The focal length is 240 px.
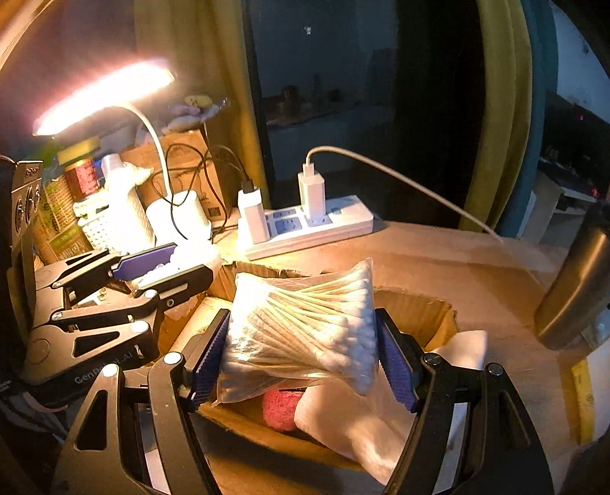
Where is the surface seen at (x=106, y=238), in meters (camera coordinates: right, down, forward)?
(-0.299, -0.016, 0.268)

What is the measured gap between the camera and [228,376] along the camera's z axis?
88mm

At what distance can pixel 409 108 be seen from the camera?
578mm

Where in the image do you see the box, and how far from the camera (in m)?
[416, 308], 0.169 m

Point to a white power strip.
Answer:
(309,225)

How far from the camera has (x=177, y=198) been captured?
0.324 metres

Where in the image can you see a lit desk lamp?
(103, 99)

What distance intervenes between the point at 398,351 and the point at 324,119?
66.3 cm

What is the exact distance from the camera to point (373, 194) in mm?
719

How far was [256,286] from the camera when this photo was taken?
0.119 metres

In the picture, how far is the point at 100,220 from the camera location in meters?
0.251

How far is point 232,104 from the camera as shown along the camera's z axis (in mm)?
347

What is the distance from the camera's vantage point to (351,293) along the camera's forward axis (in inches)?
4.29

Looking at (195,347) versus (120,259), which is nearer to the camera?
(195,347)

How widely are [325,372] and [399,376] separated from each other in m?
0.030

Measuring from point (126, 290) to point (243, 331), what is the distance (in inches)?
11.65

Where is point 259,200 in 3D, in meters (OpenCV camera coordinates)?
(-0.049, -0.058, 0.269)

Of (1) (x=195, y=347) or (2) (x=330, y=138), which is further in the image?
(2) (x=330, y=138)

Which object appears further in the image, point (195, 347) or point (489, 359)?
point (489, 359)

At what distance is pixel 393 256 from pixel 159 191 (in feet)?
1.240

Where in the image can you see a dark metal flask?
(572,289)
